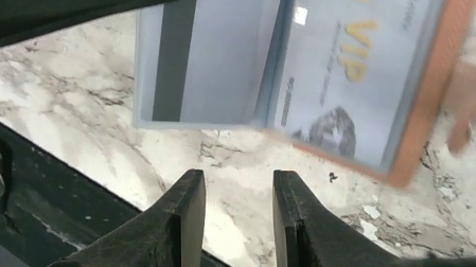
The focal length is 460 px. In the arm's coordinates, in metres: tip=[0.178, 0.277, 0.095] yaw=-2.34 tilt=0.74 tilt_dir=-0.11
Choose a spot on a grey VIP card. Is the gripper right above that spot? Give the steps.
Grey VIP card: pixel (365, 11)
Where the gripper would land: (323, 118)
Offset right in the image ≈ 0.016 m
Offset up in the image ≈ 0.049 m
Image right, in the arm's axes = (cos(yaw), sin(yaw)) = (cos(-2.34), sin(-2.34)) = (-0.696, -0.718)
Image up, in the arm's axes = (-sin(yaw), cos(yaw)) = (0.718, -0.696)
Move = offset right × image right + offset up × image up = 0.016 × (-0.696, -0.718) + 0.049 × (0.718, -0.696) = (0.024, -0.046) m
New position = tip + move = (0.178, 0.277) + (0.024, -0.046) = (0.202, 0.231) m
Length of the move = √(0.024² + (-0.046)²) = 0.052 m
Lined up (within 0.02 m)? 0.052 ≥ 0.02, so no
